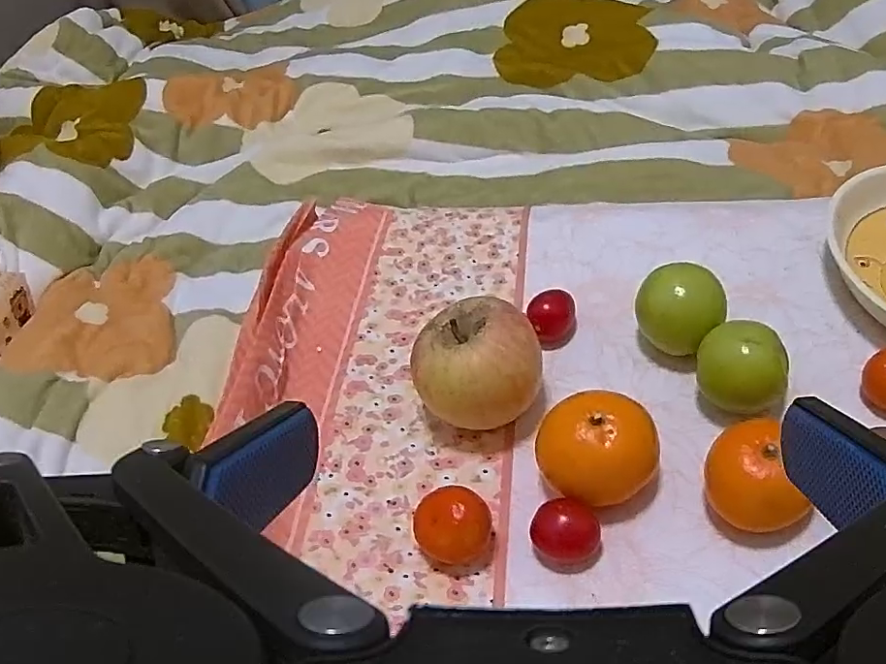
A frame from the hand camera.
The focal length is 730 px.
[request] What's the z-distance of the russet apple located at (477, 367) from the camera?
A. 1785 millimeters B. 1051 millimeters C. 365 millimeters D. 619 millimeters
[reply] C. 365 millimeters
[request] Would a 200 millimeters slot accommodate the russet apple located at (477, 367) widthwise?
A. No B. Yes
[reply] B. Yes
